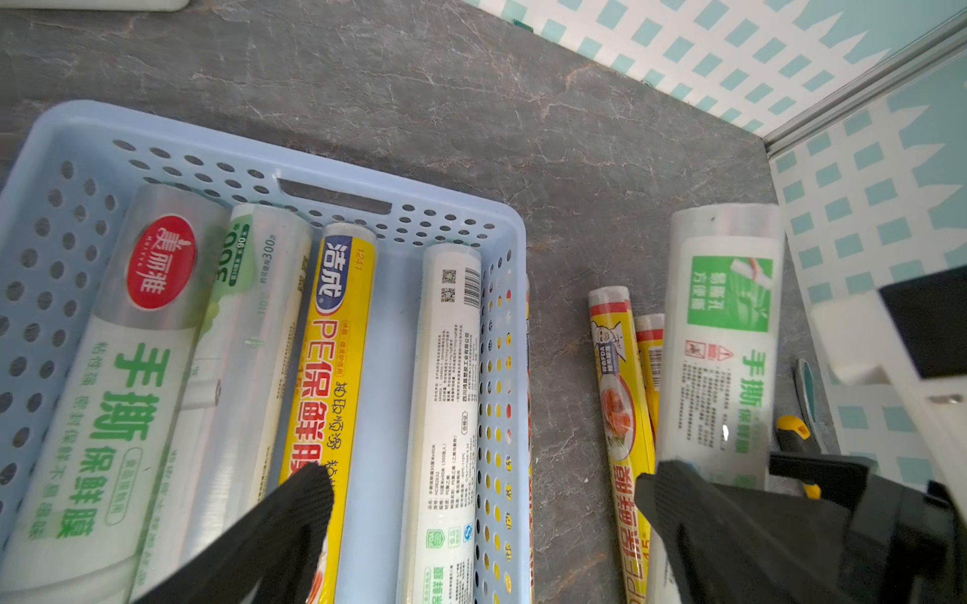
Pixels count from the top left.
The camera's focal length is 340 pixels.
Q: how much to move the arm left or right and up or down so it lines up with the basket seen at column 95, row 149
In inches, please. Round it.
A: 8 in left and 3 in up.
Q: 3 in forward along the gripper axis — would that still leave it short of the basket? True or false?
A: True.
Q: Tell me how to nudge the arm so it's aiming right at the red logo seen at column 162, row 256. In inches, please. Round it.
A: 7 in left and 1 in up.
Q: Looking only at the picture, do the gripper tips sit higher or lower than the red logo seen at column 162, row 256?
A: Lower.
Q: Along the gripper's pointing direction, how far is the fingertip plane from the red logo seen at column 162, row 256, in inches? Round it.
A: 5 in.
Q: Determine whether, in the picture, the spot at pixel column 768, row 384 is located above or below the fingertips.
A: Above.
